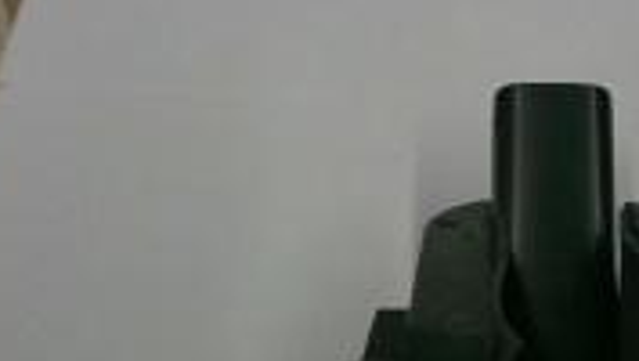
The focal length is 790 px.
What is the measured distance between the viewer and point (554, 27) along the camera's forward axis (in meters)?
0.161

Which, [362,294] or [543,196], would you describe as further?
[362,294]

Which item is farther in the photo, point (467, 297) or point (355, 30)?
point (355, 30)

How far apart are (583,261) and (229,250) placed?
0.075m

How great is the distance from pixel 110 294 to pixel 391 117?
0.059 m

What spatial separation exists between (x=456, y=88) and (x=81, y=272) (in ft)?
0.250

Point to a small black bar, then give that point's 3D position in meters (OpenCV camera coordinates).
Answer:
(554, 171), at (0.027, -0.001, 0.089)

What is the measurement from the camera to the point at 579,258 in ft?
0.278

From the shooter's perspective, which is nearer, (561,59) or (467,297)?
(467,297)

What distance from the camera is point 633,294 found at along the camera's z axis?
8.1cm

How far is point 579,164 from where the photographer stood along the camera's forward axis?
0.089 m

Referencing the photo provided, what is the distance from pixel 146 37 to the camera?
17.2 centimetres

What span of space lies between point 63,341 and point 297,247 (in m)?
0.041

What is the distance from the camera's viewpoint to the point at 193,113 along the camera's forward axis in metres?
0.161

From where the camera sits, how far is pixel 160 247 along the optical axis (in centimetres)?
14.7

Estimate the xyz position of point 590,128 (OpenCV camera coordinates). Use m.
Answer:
(0.032, -0.006, 0.090)

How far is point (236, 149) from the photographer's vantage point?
0.509 feet

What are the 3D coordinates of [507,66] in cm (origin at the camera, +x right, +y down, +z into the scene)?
(3.8, -2.3, 15.7)
